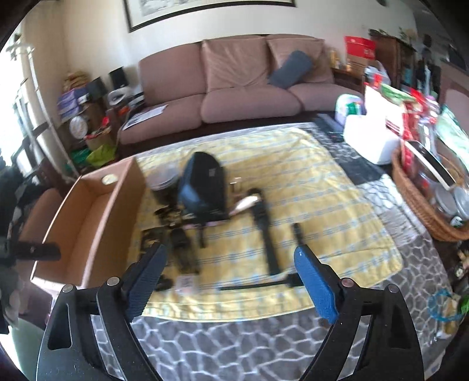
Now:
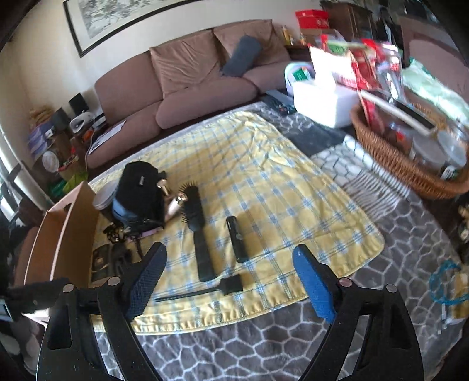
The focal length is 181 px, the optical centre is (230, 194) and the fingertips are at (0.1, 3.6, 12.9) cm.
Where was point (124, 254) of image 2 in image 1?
[187, 241]
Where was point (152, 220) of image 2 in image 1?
[221, 213]
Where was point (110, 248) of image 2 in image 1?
[168, 232]
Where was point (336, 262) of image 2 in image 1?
[370, 272]
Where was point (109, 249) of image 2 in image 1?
[166, 232]
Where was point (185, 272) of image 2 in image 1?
[251, 265]
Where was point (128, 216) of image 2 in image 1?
[200, 204]
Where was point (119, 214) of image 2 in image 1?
[189, 199]
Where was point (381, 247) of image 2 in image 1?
[400, 266]
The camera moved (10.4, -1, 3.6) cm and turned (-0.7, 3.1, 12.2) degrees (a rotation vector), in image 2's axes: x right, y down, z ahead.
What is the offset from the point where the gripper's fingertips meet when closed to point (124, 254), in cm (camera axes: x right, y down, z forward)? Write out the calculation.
Same point in image 1: (187, 241)
Lens distortion: too large to triangulate
Depth ≈ 25.0 cm
Right of the camera ≈ -17.5 cm
Down from the camera ≈ 10.0 cm
Offset = (right, down, depth) − fingertips = (-17.5, 10.0, 25.0) − (0.1, 3.6, 12.9) = (-17.6, 6.4, 12.1) cm
Between the fingers? no
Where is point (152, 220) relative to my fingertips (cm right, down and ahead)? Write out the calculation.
Same point in image 1: (221, 213)
Lens distortion: too large to triangulate
Depth ≈ 28.4 cm
Right of the camera ≈ -13.1 cm
Down from the camera ≈ 4.4 cm
Offset = (right, down, depth) − fingertips = (-13.1, 4.4, 28.4) − (0.1, 3.6, 12.9) = (-13.2, 0.8, 15.5) cm
Between the fingers? no
